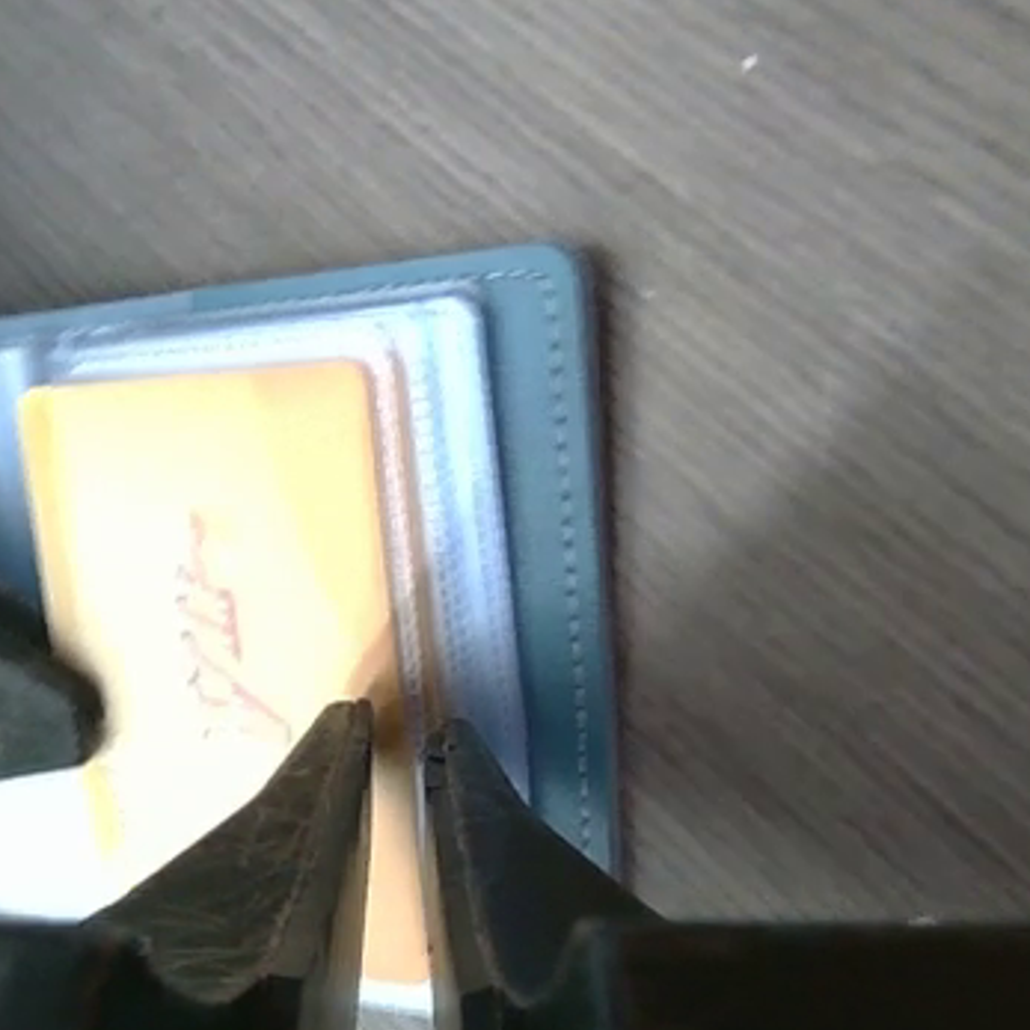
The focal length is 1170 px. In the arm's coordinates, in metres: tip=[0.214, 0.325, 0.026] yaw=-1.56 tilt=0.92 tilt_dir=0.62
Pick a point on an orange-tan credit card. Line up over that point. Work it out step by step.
Orange-tan credit card: at (209, 517)
Spot straight below the gripper: (394, 738)
Gap right in the image ≈ -0.026 m
Gap up in the image ≈ 0.027 m
Image right, in the arm's axes = (cos(yaw), sin(yaw)) = (cos(-1.56), sin(-1.56)) = (0.011, -1.000)
Image up, in the arm's axes = (-sin(yaw), cos(yaw)) = (1.000, 0.011)
Move = gap right · image right + gap up · image up = -0.026 · (0.011, -1.000) + 0.027 · (1.000, 0.011) = (0.027, 0.026) m
New position = tip + move = (0.214, 0.325) + (0.027, 0.026) = (0.241, 0.351) m
Distance to move = √(0.027² + 0.026²) = 0.037 m
Lined up before moving (within 0.02 m)? 0.037 ≥ 0.02, so no
